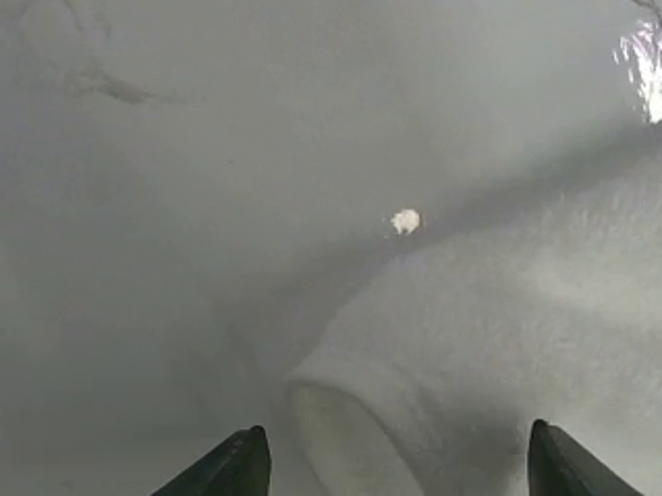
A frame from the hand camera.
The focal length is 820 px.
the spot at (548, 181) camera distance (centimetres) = 16.7
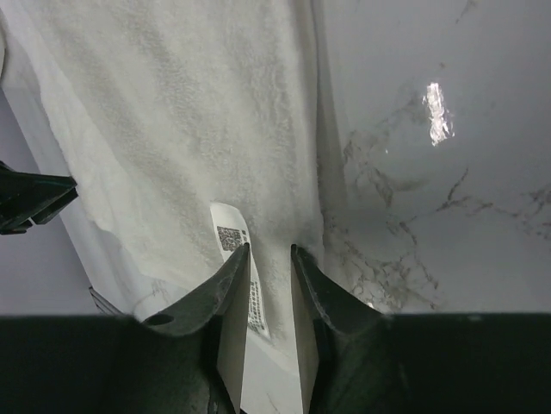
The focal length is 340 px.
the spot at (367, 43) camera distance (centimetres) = 10.3
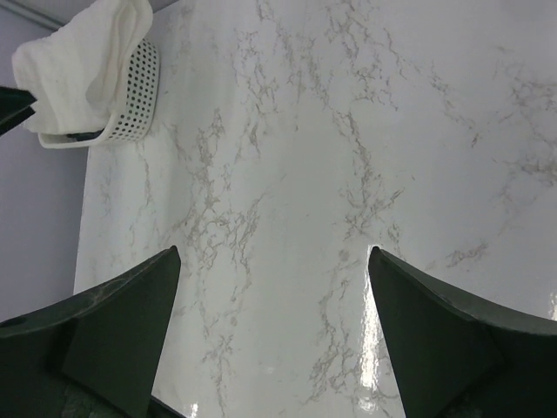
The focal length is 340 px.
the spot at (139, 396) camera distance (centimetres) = 10.8
